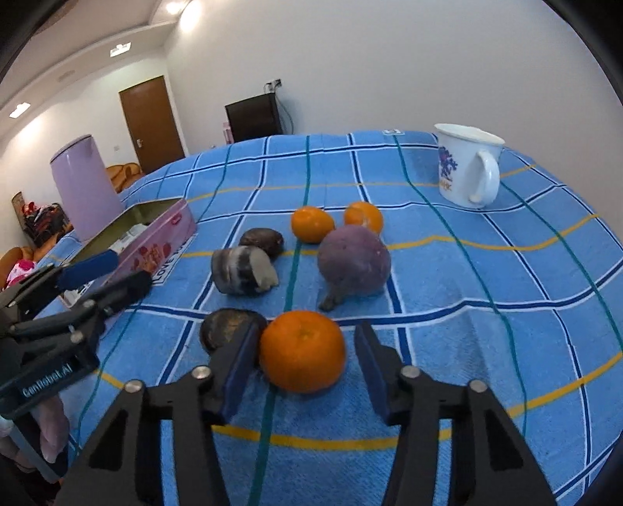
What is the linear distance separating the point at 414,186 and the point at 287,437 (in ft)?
1.097

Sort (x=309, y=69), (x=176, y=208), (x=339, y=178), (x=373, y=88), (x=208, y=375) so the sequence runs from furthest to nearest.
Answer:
(x=309, y=69)
(x=373, y=88)
(x=339, y=178)
(x=176, y=208)
(x=208, y=375)

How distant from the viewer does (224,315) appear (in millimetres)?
141

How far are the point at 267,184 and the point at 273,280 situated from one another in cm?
22.6

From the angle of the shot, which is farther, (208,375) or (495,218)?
(495,218)

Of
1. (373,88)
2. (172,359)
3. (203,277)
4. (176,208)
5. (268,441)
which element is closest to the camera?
(268,441)

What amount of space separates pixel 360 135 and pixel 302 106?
1.479m

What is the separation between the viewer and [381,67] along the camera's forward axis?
0.918 meters

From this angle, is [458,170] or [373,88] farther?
[373,88]

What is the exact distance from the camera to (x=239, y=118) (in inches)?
72.66

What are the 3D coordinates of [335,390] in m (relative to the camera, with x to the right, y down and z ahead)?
(0.017, 0.069, 0.119)

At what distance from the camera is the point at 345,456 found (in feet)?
0.292

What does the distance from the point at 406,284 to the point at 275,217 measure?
17.0 centimetres

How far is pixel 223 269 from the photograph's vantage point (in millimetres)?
168

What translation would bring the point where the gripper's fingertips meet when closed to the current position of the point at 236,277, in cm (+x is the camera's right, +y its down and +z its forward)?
(-5.0, -2.9, 3.8)

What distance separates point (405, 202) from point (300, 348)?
0.754 ft

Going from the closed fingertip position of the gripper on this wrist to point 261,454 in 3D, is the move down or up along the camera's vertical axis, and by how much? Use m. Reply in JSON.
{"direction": "down", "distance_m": 0.061}

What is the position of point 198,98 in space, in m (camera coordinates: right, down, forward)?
(-1.453, -2.308, 2.433)

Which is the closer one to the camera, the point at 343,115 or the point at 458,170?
the point at 458,170

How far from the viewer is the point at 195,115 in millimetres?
2741

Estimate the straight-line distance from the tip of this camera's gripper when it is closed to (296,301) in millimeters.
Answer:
47

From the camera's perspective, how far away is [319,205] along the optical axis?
0.284 m

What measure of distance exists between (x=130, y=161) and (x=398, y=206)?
4.643 meters

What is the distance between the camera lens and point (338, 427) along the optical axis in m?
0.102

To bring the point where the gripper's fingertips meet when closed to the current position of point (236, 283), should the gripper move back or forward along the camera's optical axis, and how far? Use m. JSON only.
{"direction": "forward", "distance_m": 0.040}

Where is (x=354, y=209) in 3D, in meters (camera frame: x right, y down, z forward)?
(0.046, -0.052, 0.212)

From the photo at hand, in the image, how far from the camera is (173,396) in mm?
65
